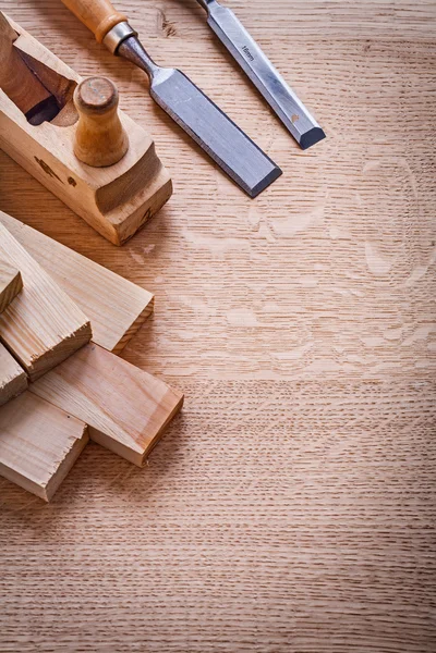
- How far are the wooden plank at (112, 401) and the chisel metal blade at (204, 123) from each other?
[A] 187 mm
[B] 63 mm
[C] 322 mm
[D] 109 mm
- [A] 187 mm
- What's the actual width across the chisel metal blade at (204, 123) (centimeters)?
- 2.4 cm
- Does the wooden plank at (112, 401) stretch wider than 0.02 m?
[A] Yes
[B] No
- [A] Yes
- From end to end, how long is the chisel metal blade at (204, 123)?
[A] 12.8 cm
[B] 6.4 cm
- [A] 12.8 cm
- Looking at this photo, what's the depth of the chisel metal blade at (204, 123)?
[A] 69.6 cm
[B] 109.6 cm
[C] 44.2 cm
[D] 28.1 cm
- [A] 69.6 cm
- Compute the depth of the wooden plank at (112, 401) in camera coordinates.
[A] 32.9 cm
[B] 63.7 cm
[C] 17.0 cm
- [B] 63.7 cm
